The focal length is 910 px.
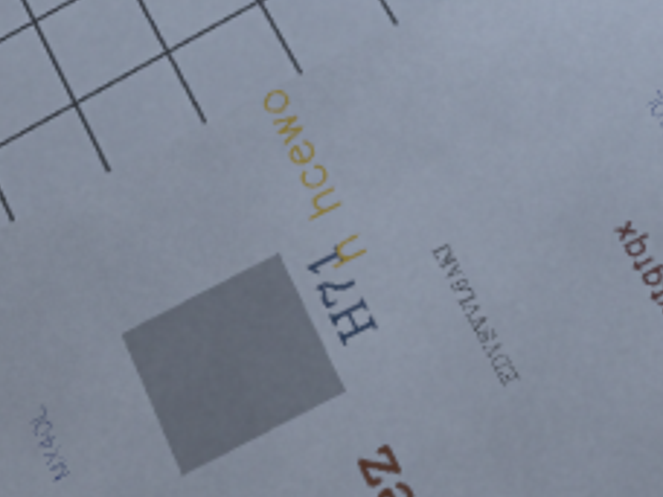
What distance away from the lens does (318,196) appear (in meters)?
0.18

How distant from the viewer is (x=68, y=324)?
0.602ft

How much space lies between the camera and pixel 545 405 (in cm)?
16.1

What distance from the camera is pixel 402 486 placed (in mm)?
162

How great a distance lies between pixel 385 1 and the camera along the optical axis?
189 millimetres

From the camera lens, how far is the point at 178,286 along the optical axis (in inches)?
7.13

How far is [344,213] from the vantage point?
178mm

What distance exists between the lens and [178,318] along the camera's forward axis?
0.18 meters
